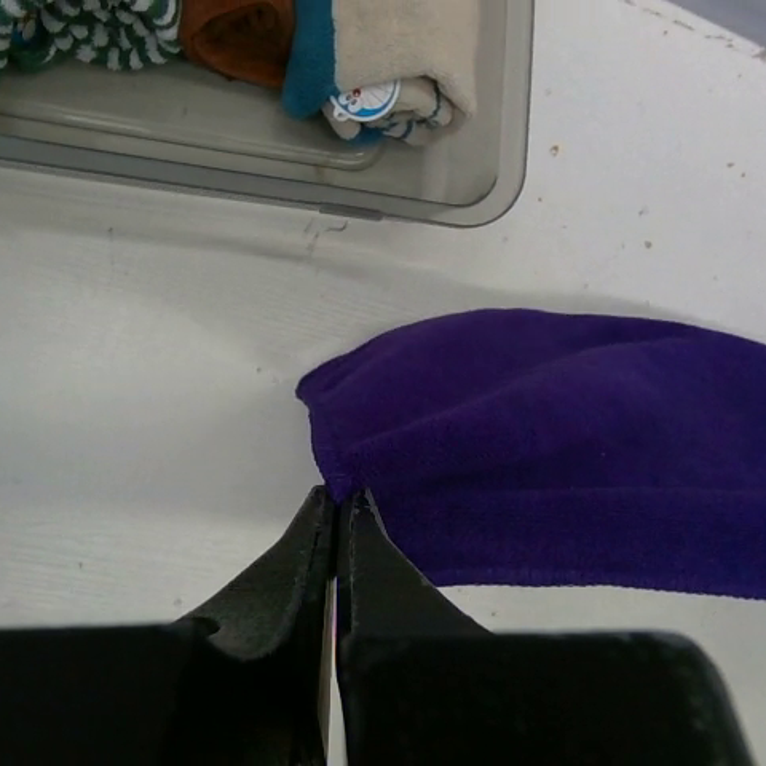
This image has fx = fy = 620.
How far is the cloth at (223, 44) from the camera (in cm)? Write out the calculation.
Actual size ≈ 6.3 cm
Edge pixels: (182, 44), (291, 44)
Size in pixels = 291 - 182 = 109 px
Distance from the camera = focal length · actual size / size in pixels = 620 · 6.3 / 109 = 35.8 cm
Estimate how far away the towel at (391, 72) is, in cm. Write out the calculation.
Actual size ≈ 11.1 cm
Edge pixels: (288, 72), (474, 72)
Size in pixels = 474 - 288 = 186 px
Distance from the camera = focal length · actual size / size in pixels = 620 · 11.1 / 186 = 37.0 cm
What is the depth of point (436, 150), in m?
0.43
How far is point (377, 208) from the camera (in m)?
0.34
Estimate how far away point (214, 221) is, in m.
0.40
